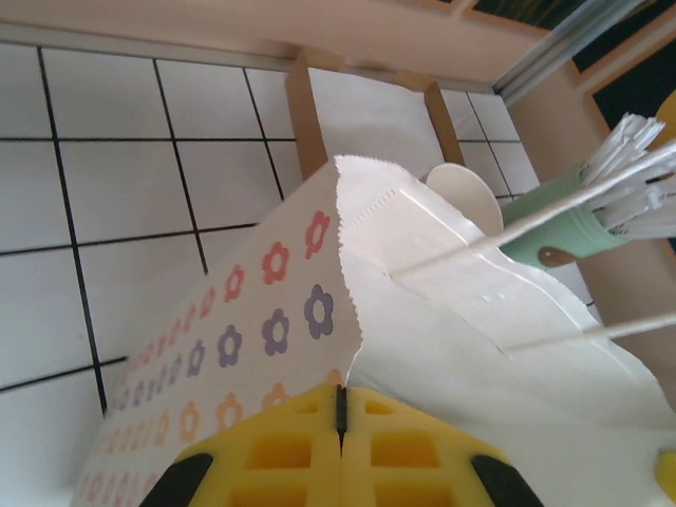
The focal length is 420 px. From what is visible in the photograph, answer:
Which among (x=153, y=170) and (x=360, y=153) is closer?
(x=153, y=170)

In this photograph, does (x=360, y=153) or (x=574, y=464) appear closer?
(x=574, y=464)

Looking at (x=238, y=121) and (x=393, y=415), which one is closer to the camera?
(x=393, y=415)

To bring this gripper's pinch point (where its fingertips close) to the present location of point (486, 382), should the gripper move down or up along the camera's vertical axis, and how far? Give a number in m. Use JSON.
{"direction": "down", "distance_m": 0.033}

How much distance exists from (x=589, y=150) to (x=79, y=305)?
2.527 ft

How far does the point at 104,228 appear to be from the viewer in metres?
0.356

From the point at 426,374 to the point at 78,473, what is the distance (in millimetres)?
255

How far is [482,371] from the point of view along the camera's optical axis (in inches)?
8.43

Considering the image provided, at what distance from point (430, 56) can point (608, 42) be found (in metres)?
0.291

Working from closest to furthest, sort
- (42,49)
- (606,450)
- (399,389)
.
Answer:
(606,450)
(399,389)
(42,49)

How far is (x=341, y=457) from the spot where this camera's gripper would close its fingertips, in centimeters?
3.0

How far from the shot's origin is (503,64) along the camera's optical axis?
0.739 m

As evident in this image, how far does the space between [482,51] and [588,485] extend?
665mm

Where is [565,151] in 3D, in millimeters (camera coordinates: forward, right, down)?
(737, 408, -186)

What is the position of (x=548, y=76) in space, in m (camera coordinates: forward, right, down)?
(0.742, 0.381, -0.322)

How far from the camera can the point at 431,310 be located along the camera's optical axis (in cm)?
18.7

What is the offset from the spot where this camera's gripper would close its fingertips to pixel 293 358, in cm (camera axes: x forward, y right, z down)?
(1.9, -1.3, -0.6)

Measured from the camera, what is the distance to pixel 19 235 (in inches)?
12.76

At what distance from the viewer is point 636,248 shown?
2.190 ft

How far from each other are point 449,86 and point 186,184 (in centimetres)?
49.9

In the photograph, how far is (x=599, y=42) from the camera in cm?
67.2

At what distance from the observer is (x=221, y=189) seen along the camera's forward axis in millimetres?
422

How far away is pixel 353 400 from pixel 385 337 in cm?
13.1

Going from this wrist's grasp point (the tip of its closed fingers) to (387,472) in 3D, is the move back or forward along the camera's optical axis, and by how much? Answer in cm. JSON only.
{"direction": "back", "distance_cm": 3.4}

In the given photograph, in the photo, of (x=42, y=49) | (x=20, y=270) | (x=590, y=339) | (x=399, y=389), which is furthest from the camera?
(x=42, y=49)

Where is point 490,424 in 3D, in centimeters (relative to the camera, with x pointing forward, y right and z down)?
(24.7, 9.2, 10.0)

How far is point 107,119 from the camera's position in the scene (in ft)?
1.278
